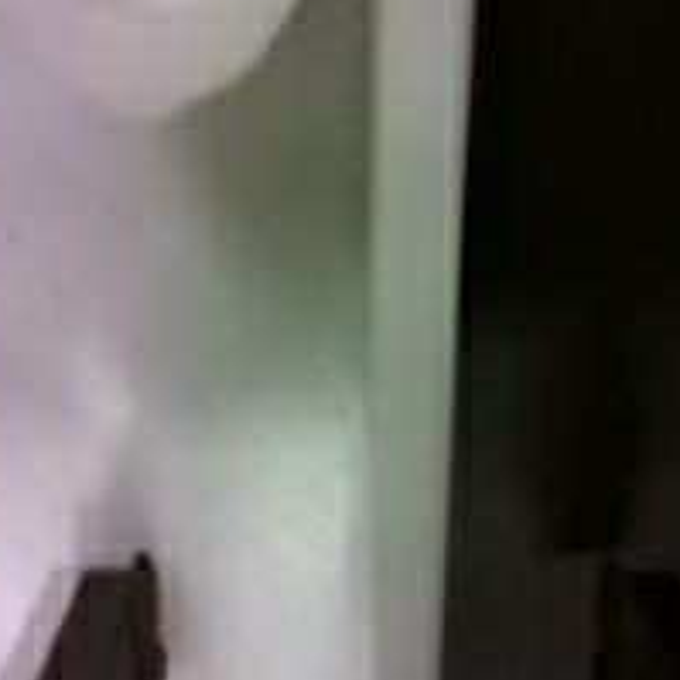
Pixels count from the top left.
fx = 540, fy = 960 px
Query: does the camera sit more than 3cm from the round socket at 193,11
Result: Yes.
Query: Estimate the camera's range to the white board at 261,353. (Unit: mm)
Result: The depth is 80mm.
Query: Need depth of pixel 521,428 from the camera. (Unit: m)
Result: I'd say 0.087m.
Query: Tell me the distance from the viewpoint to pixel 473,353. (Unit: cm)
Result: Somewhere near 8.4cm.
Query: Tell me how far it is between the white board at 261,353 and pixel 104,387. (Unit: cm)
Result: Looks like 2.3cm.
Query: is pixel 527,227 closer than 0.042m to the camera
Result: No.
